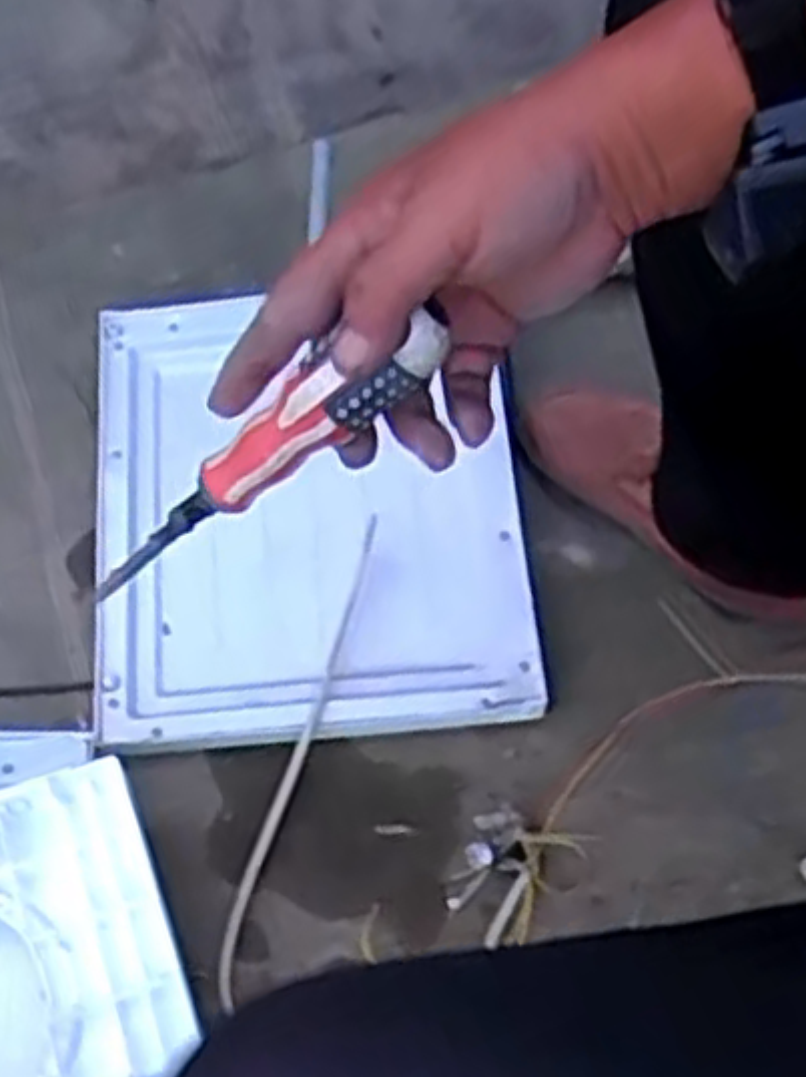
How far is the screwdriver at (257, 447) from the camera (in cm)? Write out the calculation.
Edge pixels: (98, 585), (445, 360)
True size parallel to the image plane ≈ 15.5 cm
Size in the image = √((445 − 98)² + (585 − 360)²) = 414 px
Focal length ≈ 1300 px
Depth = focal length × true size ÷ size in the image = 1300 × 15.5 ÷ 414 = 48.7 cm
